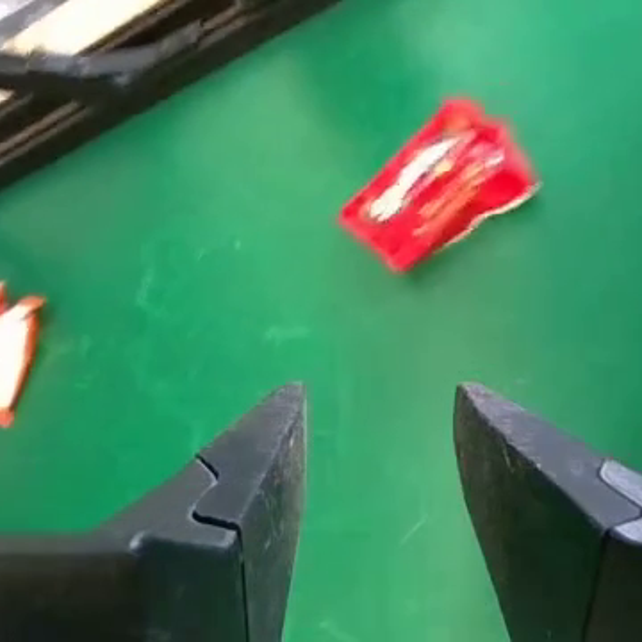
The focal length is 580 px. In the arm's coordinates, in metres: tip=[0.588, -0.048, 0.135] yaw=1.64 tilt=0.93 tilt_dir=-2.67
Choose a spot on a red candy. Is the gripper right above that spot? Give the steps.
Red candy: pixel (441, 179)
Spot straight below the gripper: (528, 510)
Offset right in the image: about -0.014 m
Offset up in the image: about 0.138 m
Image right, in the arm's axes = (cos(yaw), sin(yaw)) = (cos(1.64), sin(1.64)) = (-0.069, 0.998)
Image up, in the arm's axes = (-sin(yaw), cos(yaw)) = (-0.998, -0.069)
Move = offset right * image right + offset up * image up = -0.014 * (-0.069, 0.998) + 0.138 * (-0.998, -0.069) = (-0.137, -0.023) m
New position = tip + move = (0.588, -0.048) + (-0.137, -0.023) = (0.451, -0.071) m
Length of the move = sqrt((-0.137)^2 + (-0.023)^2) = 0.139 m
Lined up (within 0.02 m)? 0.139 >= 0.02, so no
